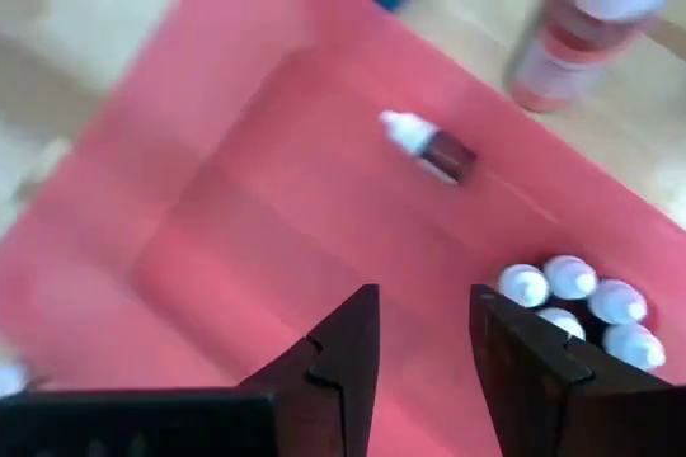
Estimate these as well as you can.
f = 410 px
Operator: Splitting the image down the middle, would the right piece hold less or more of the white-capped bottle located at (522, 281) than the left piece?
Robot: More
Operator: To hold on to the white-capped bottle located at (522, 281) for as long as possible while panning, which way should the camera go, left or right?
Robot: Right
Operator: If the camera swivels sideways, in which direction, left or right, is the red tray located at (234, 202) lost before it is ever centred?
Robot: Right
